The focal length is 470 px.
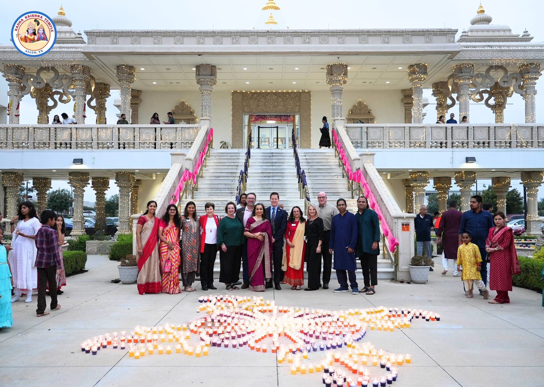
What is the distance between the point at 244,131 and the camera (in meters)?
24.7

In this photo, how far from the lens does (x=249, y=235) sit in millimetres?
8141

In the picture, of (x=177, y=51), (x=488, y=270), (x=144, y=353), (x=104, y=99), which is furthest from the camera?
(x=104, y=99)

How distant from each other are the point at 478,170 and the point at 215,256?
1388 cm

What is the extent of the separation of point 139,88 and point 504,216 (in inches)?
812

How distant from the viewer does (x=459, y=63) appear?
66.9ft

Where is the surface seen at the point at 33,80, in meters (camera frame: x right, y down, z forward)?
(-10.85, -5.12, 21.30)

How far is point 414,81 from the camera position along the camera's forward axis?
2012 cm

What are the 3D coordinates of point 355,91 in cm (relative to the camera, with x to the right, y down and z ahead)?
(445, -542, 2505)

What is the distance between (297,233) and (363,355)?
3.98 metres

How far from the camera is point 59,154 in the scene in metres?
17.8

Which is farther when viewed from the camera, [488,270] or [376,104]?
[376,104]

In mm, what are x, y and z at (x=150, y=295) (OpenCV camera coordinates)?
(-2051, 1722, 7938)

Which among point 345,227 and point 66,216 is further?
point 66,216

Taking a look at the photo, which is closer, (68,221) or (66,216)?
(68,221)

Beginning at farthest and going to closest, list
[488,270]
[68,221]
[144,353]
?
[68,221] > [488,270] > [144,353]

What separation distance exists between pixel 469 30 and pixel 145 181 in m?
18.2

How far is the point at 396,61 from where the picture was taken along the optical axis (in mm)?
19688

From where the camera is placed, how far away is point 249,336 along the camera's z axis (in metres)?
5.16

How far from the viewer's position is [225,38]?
18.9 meters

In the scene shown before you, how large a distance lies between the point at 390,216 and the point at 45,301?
22.3ft

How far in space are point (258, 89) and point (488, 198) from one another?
138 ft

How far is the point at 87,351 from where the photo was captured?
467 cm
